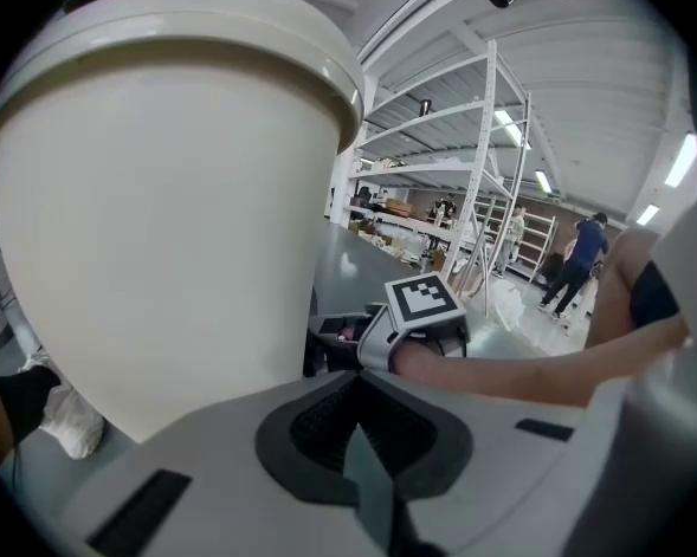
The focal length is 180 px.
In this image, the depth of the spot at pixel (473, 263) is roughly 34 inches.
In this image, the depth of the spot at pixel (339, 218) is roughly 101 inches.
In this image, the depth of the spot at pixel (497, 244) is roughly 44 inches.
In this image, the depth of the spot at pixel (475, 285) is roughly 52 inches.
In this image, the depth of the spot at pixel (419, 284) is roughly 7 inches.
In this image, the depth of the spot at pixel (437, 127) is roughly 43 inches.
